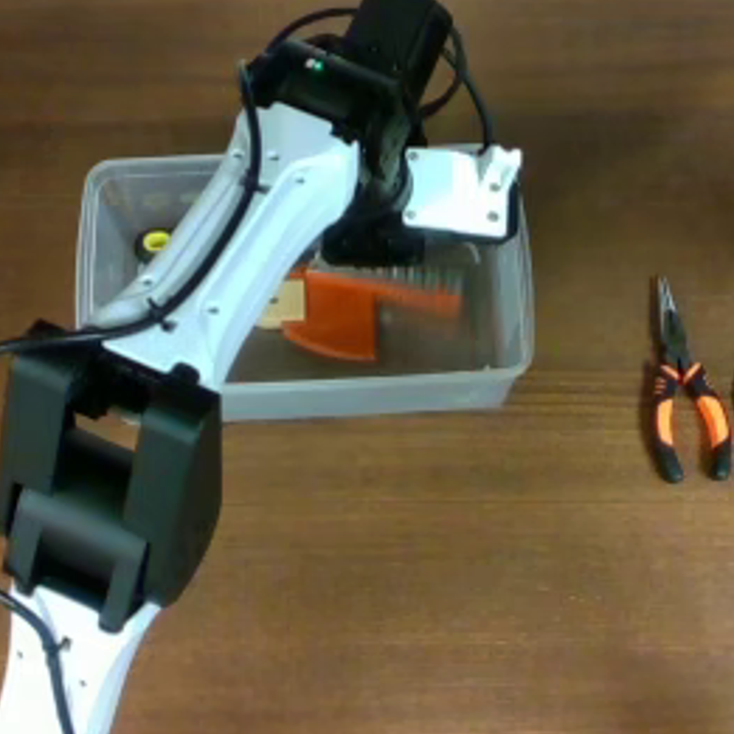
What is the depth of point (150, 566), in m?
0.573
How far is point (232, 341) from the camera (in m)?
0.595
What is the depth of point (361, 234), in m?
0.851
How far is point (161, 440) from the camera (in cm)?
54.4
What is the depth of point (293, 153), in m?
0.639
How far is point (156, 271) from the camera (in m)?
0.588
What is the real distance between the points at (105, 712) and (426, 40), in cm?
41.8
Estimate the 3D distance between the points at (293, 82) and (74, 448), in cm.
22.1
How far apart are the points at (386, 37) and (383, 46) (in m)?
0.005
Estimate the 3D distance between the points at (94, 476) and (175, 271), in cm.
10.1
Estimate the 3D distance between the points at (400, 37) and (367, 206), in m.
0.111
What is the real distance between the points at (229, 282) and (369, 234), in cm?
27.2
